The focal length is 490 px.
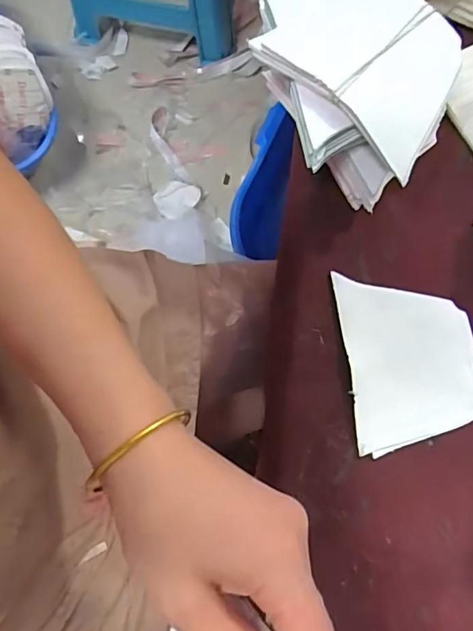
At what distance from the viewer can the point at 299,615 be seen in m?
0.191

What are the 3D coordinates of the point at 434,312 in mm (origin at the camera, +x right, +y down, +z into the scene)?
(142, -2, 344)

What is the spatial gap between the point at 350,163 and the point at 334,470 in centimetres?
21.1

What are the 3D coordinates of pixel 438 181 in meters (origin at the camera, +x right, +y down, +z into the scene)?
(0.153, -0.101, 0.364)

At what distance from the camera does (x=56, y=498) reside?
12.84 inches

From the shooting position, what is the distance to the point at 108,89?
1.129 metres

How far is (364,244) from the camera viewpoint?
1.181ft

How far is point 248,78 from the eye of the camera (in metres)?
1.124

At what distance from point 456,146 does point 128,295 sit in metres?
0.290

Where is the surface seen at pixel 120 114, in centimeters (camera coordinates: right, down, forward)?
(-26.1, -45.3, 111.3)

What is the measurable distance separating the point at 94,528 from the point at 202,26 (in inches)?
45.62

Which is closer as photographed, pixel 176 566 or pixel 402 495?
pixel 176 566

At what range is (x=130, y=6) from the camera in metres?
1.016

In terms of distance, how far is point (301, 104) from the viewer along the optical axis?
0.310 metres

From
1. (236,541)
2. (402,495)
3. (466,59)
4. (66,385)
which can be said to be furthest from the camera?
(466,59)

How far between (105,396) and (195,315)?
208 millimetres

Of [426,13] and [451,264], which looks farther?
[451,264]

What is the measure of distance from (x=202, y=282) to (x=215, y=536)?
289 mm

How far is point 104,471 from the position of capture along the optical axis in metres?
0.212

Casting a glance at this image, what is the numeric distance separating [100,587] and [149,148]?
941 mm

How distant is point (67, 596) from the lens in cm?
37.0

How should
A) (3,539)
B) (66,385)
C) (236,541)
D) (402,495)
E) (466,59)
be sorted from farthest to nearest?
(466,59)
(402,495)
(3,539)
(66,385)
(236,541)

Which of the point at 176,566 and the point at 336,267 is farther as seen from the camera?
the point at 336,267
